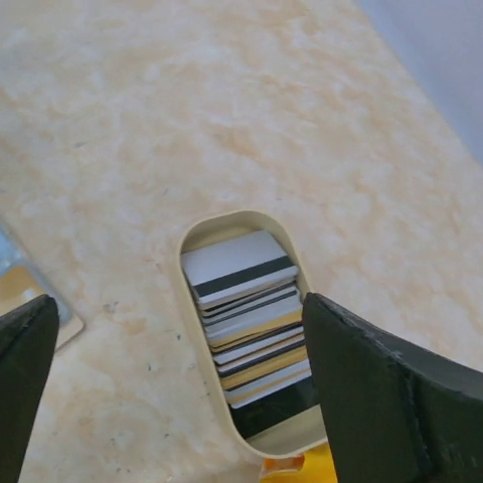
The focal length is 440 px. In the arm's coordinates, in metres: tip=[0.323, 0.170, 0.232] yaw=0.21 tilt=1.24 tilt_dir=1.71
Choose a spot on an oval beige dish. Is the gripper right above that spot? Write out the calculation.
Oval beige dish: at (187, 303)
Where the gripper would land: (129, 366)
Error right in the image ~ 0.040 m
Error up in the image ~ 0.046 m
Image right, in the arm's axes = (cos(yaw), sin(yaw)) = (cos(0.21), sin(0.21)) = (0.978, 0.208)
Image up, in the arm's axes = (-sin(yaw), cos(yaw)) = (-0.208, 0.978)
Move = error right * image right + error up * image up = 0.040 * (0.978, 0.208) + 0.046 * (-0.208, 0.978) = (0.030, 0.053) m
Goal = tip + move = (0.323, 0.170) + (0.030, 0.053) = (0.353, 0.223) m
Distance to move = sqrt(0.030**2 + 0.053**2) = 0.061 m
Lined up (within 0.02 m)? 0.061 >= 0.02, so no
